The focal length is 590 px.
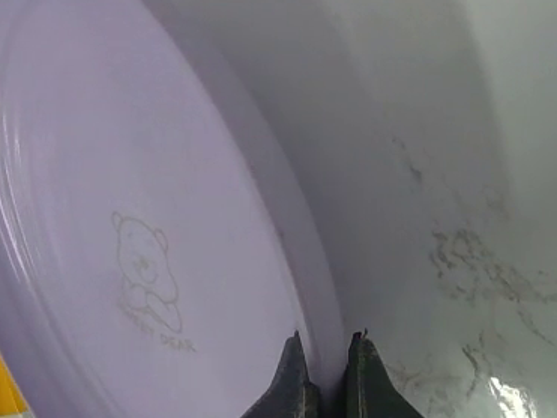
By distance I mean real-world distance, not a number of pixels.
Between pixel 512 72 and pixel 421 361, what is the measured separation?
76 mm

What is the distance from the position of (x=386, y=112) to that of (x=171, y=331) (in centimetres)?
10.7

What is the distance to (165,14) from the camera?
0.133m

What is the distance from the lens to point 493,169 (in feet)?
0.433

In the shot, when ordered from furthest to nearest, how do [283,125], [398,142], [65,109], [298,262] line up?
[65,109], [283,125], [398,142], [298,262]

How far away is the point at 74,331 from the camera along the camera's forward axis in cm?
23.7

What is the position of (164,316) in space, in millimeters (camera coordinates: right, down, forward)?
(-39, 37, 203)

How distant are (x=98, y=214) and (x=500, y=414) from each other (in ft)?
0.476

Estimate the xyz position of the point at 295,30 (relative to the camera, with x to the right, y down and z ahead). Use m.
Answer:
(0.005, -0.046, 0.160)

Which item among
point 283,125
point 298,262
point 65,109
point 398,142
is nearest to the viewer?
point 298,262

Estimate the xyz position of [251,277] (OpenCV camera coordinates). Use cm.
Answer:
(-0.7, 2.0, 16.9)

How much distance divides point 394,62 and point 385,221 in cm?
3.9

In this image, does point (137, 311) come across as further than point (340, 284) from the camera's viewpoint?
Yes

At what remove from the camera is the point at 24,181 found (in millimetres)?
225

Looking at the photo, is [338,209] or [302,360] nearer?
[302,360]

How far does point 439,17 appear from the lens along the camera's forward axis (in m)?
0.135

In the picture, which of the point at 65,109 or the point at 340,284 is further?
the point at 65,109

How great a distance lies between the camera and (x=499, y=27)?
127mm

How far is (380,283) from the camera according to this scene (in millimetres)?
156

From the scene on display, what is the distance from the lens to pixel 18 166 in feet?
0.733

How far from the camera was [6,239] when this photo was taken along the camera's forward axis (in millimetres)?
238

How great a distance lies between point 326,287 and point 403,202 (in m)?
0.037

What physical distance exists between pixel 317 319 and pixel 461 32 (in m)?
0.072
